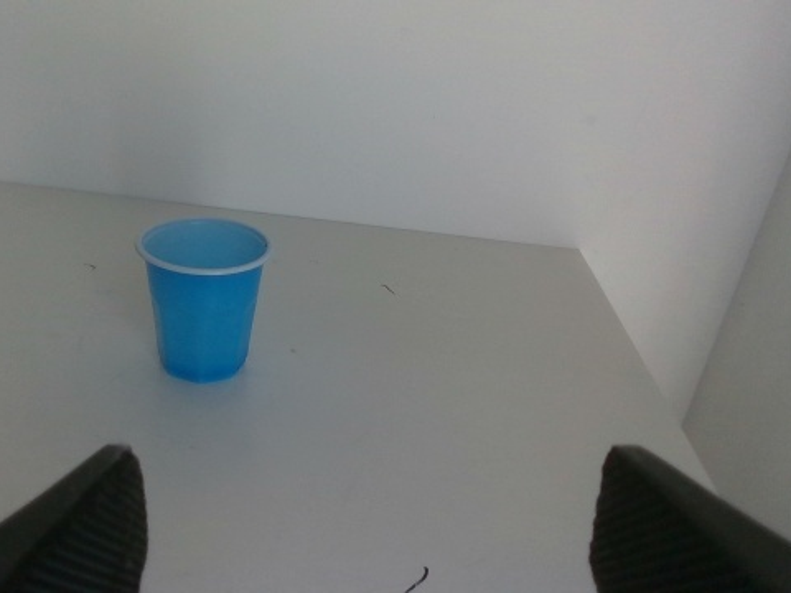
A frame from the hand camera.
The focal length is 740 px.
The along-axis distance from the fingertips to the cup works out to 30.7cm.
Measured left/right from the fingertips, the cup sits 8.0cm to the left.
